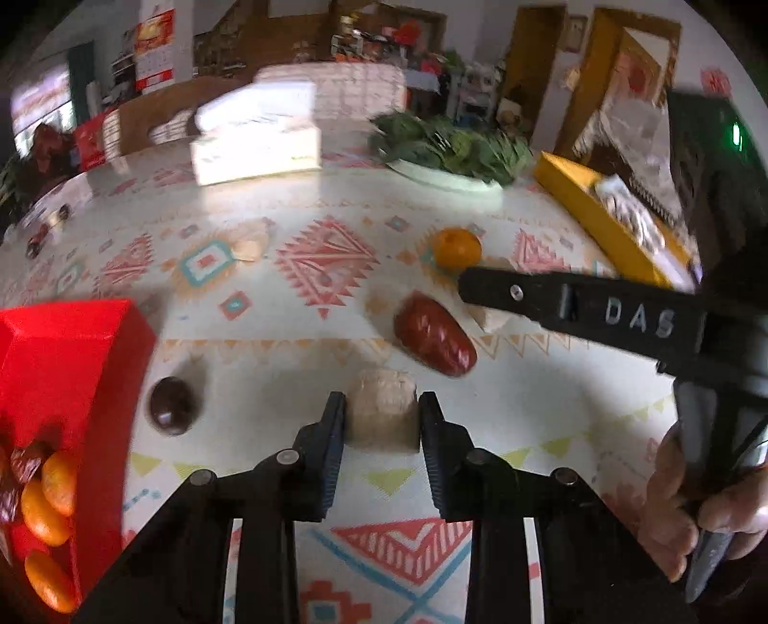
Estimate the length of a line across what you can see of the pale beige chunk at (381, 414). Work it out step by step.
Physical span ≈ 3.4 cm
Edges: (379, 367), (383, 451)
Span in pixels = √((383 - 379)² + (451 - 367)²) = 84 px
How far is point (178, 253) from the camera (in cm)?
18.5
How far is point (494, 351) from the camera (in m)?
0.161
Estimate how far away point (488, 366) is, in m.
0.154
